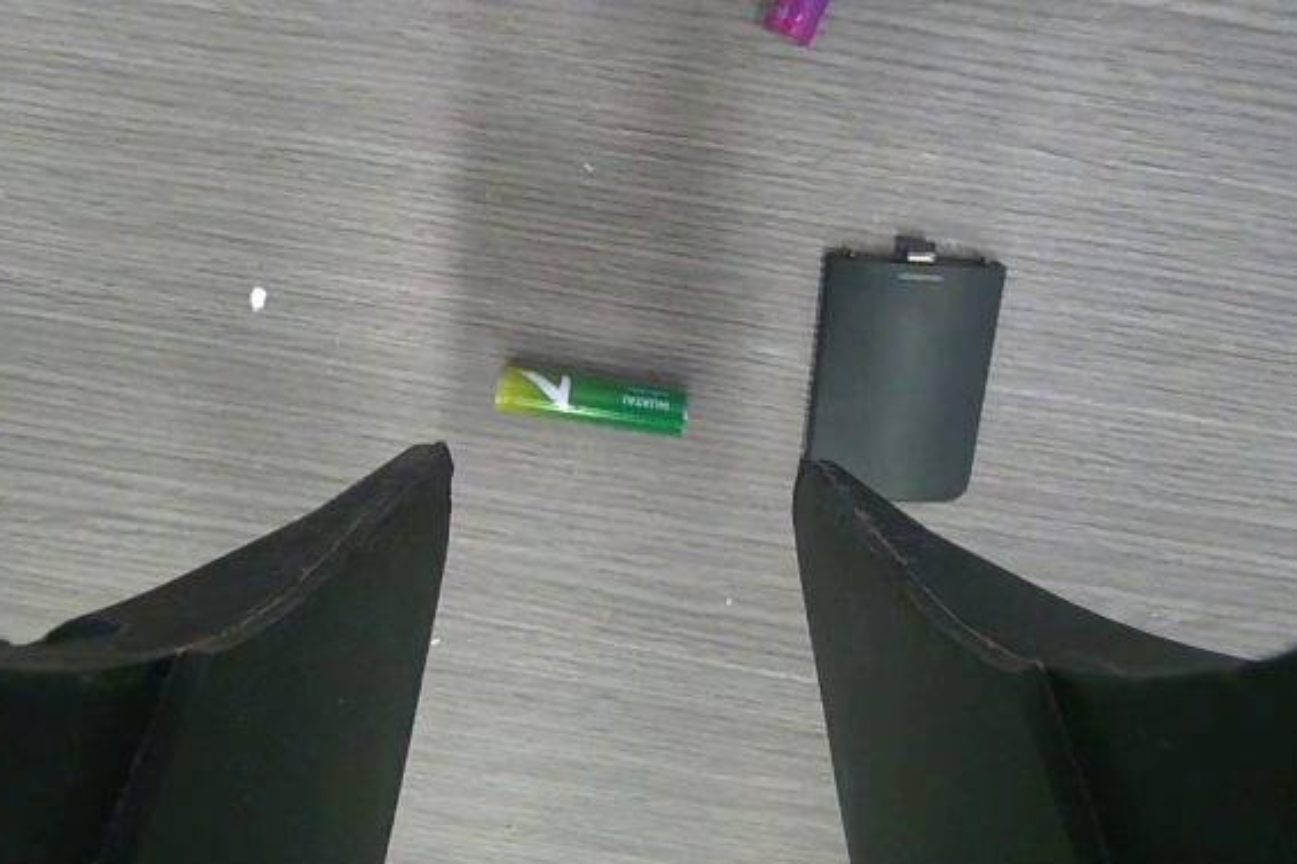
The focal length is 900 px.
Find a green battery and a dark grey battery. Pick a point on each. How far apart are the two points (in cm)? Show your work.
Green battery: pixel (537, 390), depth ~ 19.9 cm
Dark grey battery: pixel (910, 319), depth ~ 19.5 cm
Gap in the image plane ~ 8.3 cm
Depth gap = 19.9 - 19.5 = 0.4 cm
Straight-line distance = sqrt(gap in the image plane**2 + depth gap**2) = sqrt(8.3**2 + 0.4**2) = 8.3 cm
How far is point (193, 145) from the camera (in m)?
0.195
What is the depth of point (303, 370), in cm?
20.9
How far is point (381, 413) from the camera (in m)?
0.212
